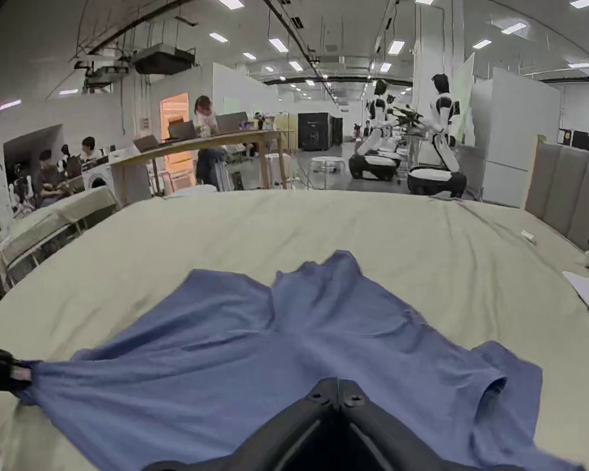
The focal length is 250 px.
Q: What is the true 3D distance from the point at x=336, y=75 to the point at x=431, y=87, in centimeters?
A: ~360.1 centimeters
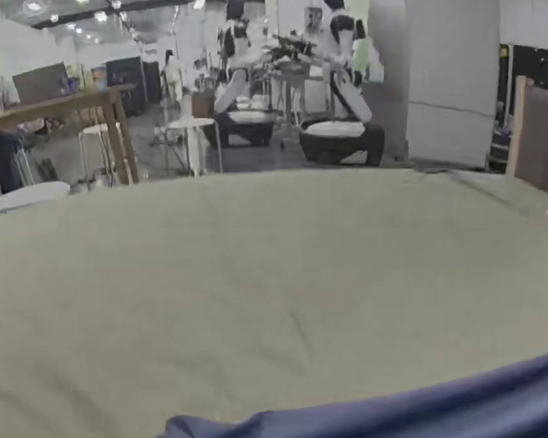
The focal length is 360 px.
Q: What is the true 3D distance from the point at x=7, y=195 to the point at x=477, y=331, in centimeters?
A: ~133.9 centimeters
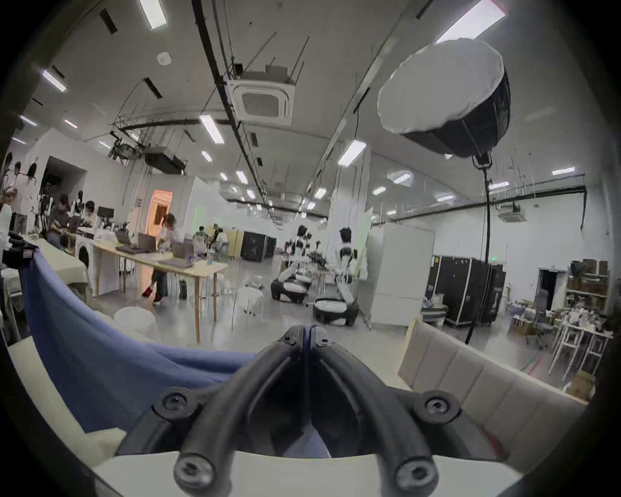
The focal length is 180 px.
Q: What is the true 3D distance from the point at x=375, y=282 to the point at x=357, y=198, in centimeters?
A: ~362.5 centimeters
